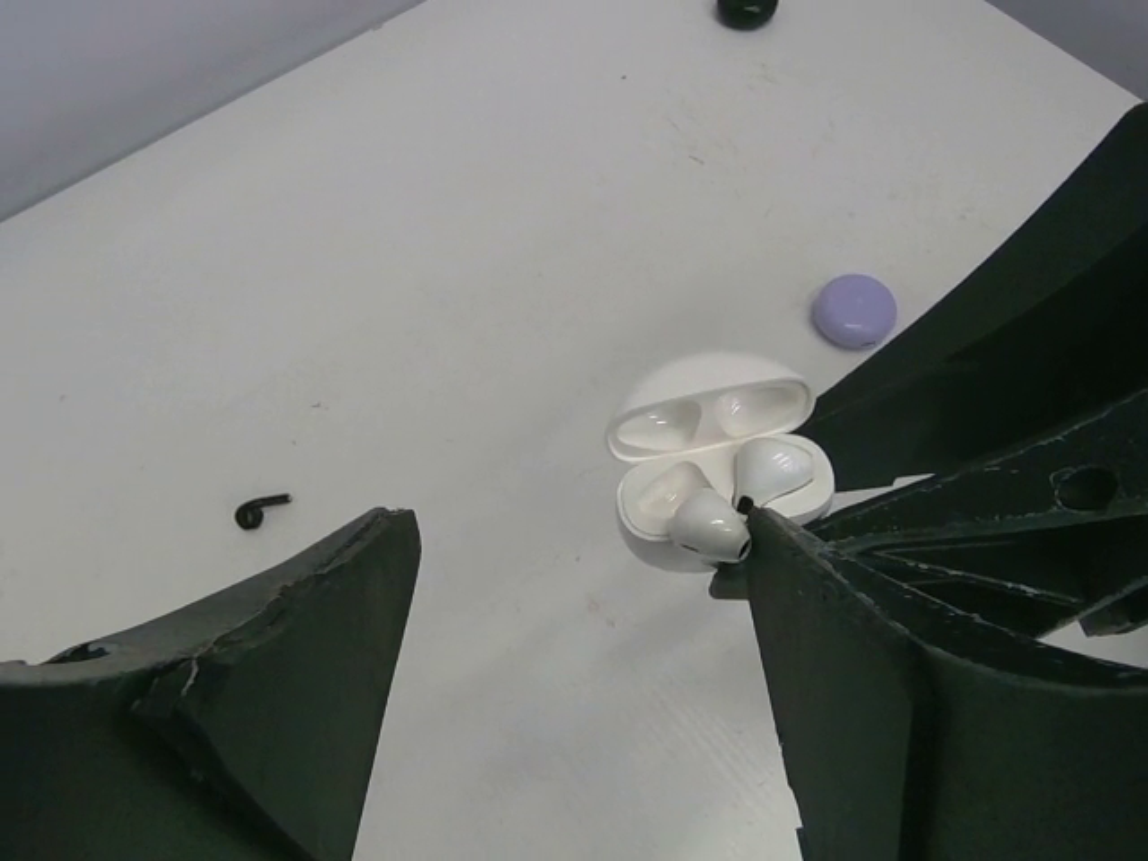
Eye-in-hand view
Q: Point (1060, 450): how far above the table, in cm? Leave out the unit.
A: 27.2
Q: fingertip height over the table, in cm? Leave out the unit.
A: 25.1
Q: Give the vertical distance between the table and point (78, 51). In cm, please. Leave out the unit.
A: 6.6
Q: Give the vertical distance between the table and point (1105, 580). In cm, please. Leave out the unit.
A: 24.3
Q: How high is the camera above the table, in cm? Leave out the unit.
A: 39.5
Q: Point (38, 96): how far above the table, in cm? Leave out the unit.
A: 5.1
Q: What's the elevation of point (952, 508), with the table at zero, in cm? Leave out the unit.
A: 25.9
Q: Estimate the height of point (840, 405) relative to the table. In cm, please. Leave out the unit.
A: 24.7
